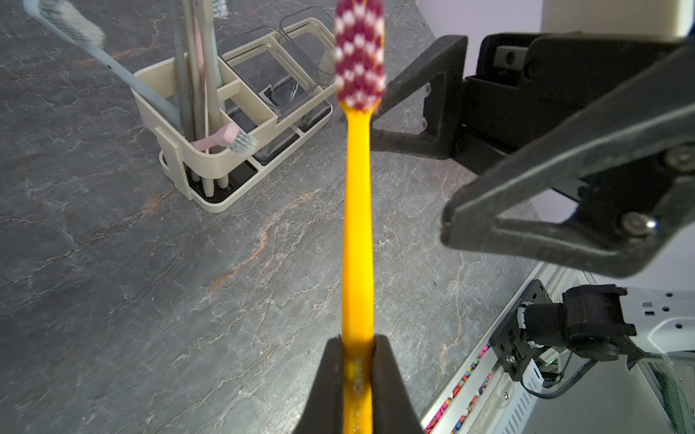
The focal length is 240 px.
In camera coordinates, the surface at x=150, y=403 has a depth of 20cm.
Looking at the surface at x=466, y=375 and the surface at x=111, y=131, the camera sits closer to the surface at x=111, y=131.
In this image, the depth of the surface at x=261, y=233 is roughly 29cm.
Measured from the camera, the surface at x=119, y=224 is 23cm away.
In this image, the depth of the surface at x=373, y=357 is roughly 8cm.
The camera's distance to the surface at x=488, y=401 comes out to 36cm.
